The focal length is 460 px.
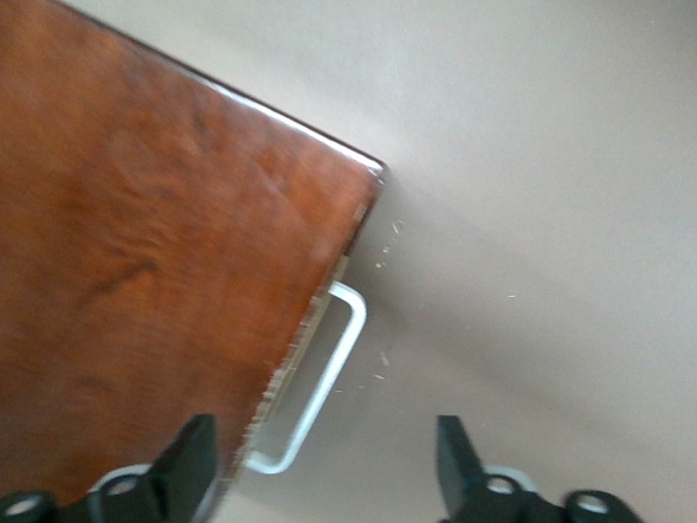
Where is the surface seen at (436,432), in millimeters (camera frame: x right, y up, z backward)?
(99, -192, -512)

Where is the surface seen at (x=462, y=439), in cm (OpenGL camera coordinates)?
(3.3, -5.2, -13.2)

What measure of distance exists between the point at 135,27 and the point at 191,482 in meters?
0.46

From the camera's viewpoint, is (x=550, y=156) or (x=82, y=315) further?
(x=550, y=156)

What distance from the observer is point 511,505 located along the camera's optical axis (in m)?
0.10

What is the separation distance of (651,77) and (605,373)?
11.77 inches

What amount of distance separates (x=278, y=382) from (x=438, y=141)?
28.4 centimetres

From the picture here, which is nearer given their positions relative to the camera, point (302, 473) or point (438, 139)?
point (438, 139)

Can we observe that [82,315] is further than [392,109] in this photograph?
No

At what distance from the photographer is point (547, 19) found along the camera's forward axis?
1.381ft

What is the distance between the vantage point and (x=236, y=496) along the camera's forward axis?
0.55 metres

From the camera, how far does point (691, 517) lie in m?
0.51

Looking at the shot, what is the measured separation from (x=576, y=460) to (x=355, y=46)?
1.648 ft

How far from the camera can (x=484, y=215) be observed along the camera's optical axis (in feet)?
1.51

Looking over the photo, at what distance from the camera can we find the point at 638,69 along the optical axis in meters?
0.42

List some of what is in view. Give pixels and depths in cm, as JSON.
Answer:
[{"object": "white U-shaped bar handle", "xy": [329, 378], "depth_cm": 50.5}]

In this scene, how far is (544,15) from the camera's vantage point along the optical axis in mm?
420

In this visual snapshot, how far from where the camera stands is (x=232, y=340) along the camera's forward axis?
284 millimetres
